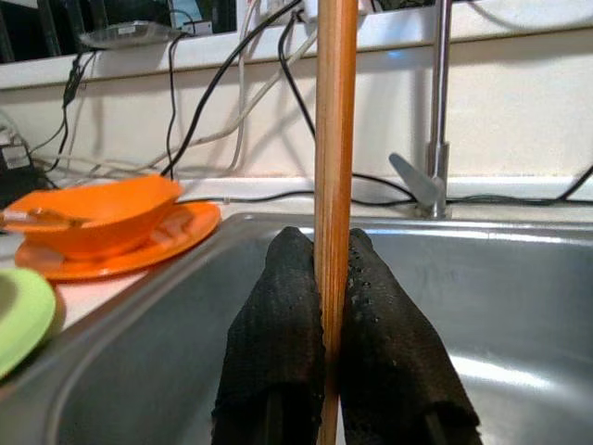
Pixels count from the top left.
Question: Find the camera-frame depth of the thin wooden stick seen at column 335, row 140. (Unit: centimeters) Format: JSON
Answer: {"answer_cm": 7.2}

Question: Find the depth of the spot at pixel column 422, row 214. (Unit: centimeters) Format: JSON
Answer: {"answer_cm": 46.0}

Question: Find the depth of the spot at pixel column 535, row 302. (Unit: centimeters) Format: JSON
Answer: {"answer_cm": 39.9}

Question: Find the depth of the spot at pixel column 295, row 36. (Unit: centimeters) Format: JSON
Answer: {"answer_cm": 45.5}

